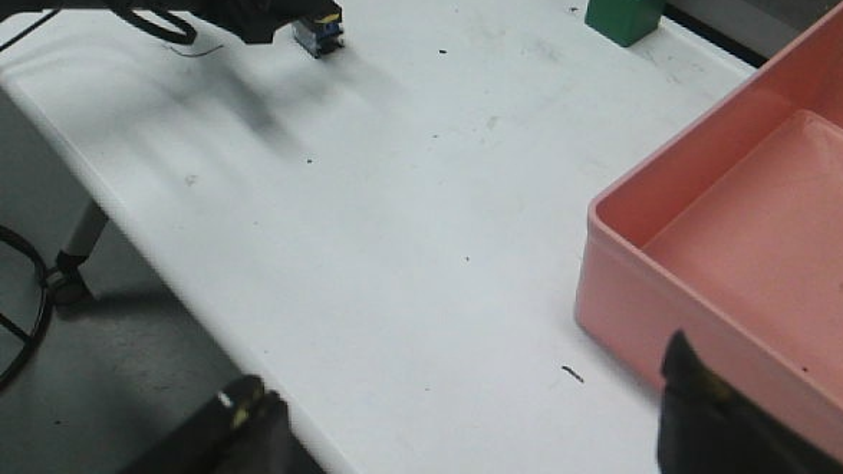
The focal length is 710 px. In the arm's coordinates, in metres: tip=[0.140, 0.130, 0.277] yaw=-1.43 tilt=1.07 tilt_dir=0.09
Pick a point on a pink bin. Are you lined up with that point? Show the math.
Pink bin: pixel (764, 236)
Spot straight below the gripper: below the picture
Gap right in the picture ≈ 0.228 m
Gap up in the picture ≈ 0.263 m
Picture right, in the arm's axes = (cos(yaw), sin(yaw)) = (cos(-1.43), sin(-1.43)) = (0.140, -0.990)
Picture up, in the arm's axes = (-sin(yaw), cos(yaw)) = (0.990, 0.140)
Move = gap right × picture right + gap up × picture up = 0.228 × (0.140, -0.990) + 0.263 × (0.990, 0.140) = (0.292, -0.189) m
Goal = tip + move = (0.140, 0.130) + (0.292, -0.189) = (0.432, -0.059) m
Length of the move = √(0.292² + (-0.189)²) = 0.348 m
Lined up (within 0.02 m)? 0.348 ≥ 0.02, so no
